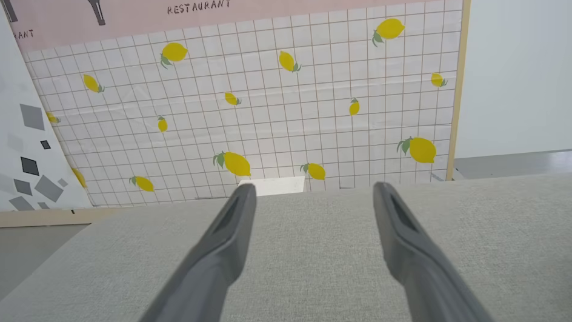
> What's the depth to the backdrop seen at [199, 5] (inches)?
31.5 in
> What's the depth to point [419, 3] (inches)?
29.4 in
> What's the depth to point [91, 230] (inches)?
18.1 in
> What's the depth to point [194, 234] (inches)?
15.1 in
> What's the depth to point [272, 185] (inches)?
37.5 in
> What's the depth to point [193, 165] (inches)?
39.5 in
